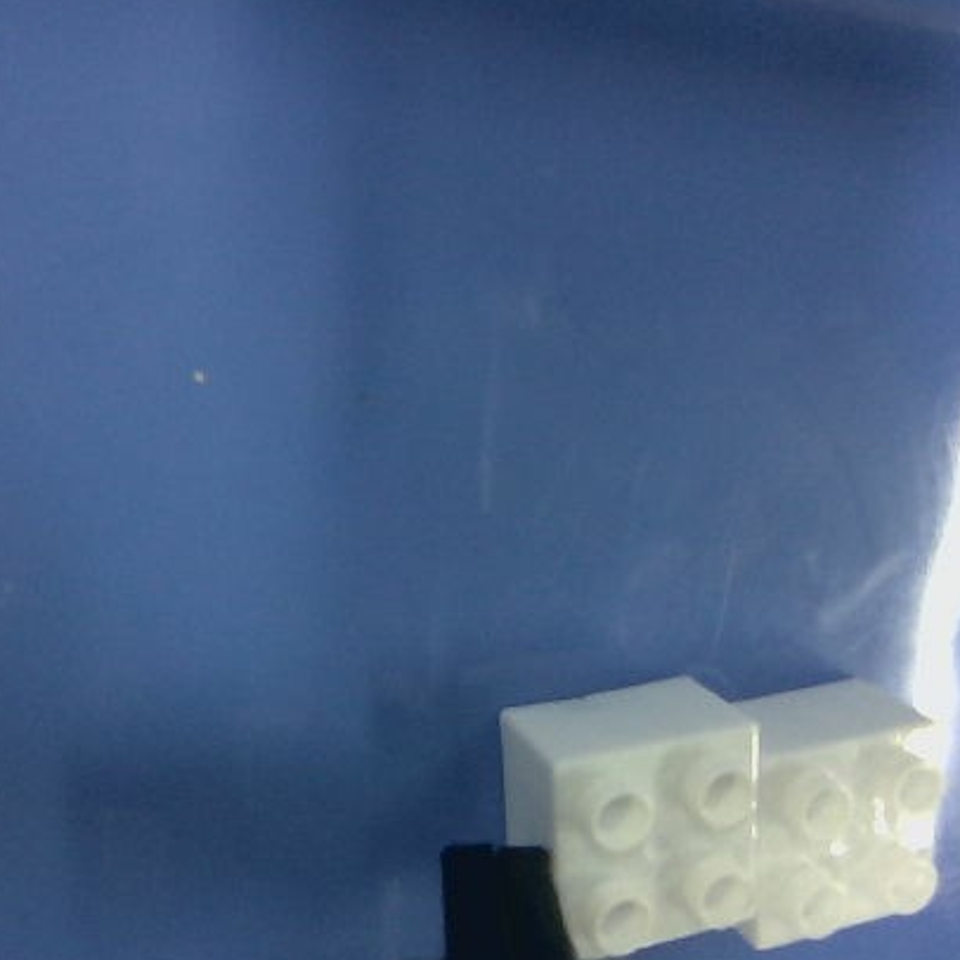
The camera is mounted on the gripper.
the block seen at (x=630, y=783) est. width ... 36 mm
